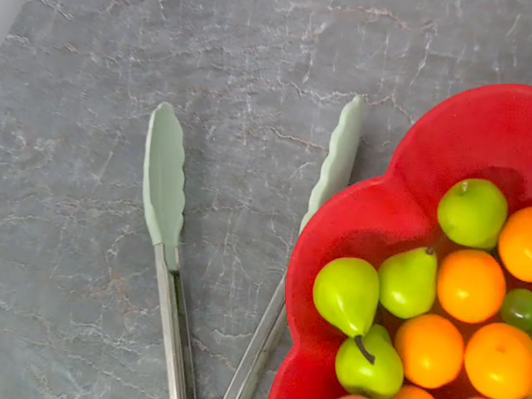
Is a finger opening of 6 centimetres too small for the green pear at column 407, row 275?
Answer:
No.
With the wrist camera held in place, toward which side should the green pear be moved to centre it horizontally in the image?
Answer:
Left.
